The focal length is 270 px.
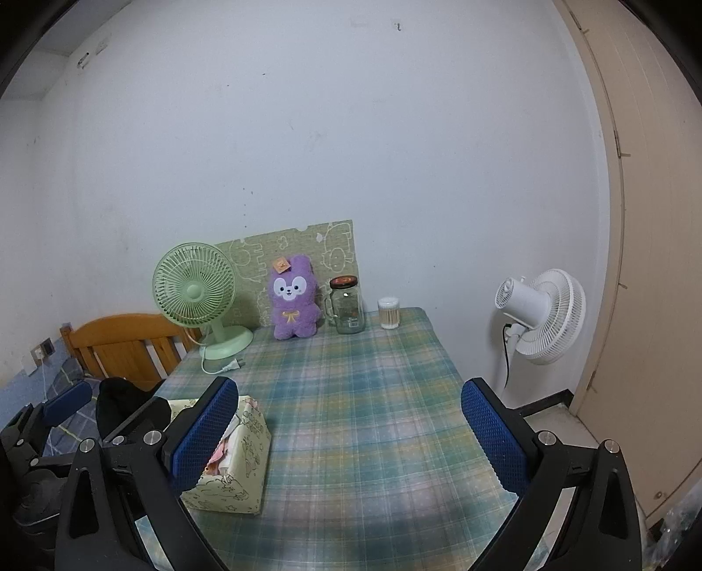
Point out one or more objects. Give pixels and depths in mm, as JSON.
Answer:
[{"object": "plaid table", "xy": [364, 395], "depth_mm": 481}, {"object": "white floor fan", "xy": [540, 314], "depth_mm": 614}, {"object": "purple plush bunny", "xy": [293, 299], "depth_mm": 697}, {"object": "pale yellow cartoon-print fabric box", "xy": [239, 461], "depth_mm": 262}]

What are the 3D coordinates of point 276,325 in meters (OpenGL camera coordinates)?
(-0.196, -0.062, -0.720)

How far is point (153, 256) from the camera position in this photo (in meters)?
0.72

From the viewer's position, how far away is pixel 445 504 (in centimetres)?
25.1

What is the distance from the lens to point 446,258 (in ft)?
2.50

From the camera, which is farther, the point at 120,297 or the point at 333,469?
the point at 120,297

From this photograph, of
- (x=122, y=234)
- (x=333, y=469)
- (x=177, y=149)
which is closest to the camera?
(x=333, y=469)

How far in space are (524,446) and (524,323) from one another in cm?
74.4

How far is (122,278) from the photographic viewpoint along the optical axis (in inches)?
29.22

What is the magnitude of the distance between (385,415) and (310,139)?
683mm

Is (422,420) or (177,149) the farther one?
(177,149)

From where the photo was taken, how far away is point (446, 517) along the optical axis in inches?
9.19

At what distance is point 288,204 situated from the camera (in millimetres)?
698

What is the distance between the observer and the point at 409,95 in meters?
0.58

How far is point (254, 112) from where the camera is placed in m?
0.59

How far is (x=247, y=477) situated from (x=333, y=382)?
11.31 inches

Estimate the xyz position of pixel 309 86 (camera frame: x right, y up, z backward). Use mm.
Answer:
(-108, 596, -568)

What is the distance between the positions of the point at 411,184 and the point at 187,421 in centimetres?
74.8
